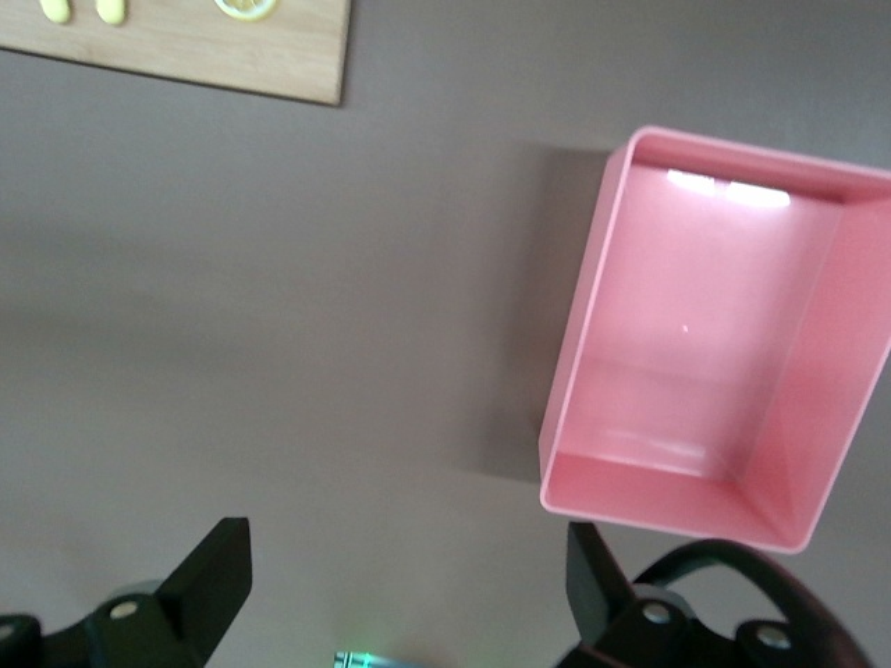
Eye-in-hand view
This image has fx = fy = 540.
The lateral offset of the pale wooden board at (286,54) from the gripper fingertips is 13 centimetres left.
